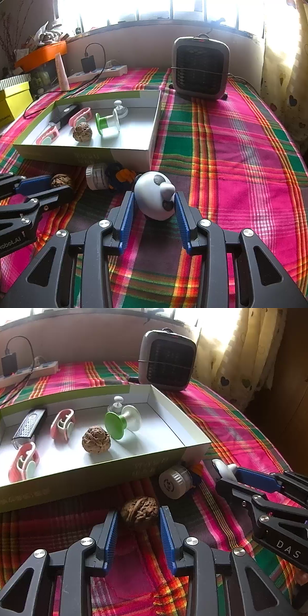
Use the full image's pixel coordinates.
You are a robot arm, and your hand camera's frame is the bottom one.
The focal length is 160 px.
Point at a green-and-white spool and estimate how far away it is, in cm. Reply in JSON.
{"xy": [122, 423], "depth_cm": 16.3}
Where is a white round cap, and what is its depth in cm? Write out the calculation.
Position in the image: (173, 481)
Endpoints: (163, 471), (181, 496)
Span in pixels = √((181 − 163)² + (496 − 471)²) = 31 px
Actual span ≈ 2.5 cm
Depth = focal length × actual span ÷ span in pixels = 160 × 2.5 ÷ 31 = 12.9 cm
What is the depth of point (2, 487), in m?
0.083
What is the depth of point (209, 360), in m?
0.560
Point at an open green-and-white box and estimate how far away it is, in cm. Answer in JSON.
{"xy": [77, 483], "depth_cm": 11.7}
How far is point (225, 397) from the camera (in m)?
0.667
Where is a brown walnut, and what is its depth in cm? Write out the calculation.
Position in the image: (140, 512)
Endpoints: (123, 521), (158, 505)
Span in pixels = √((158 − 123)² + (521 − 505)²) = 38 px
Actual span ≈ 2.9 cm
Depth = focal length × actual span ÷ span in pixels = 160 × 2.9 ÷ 38 = 12.2 cm
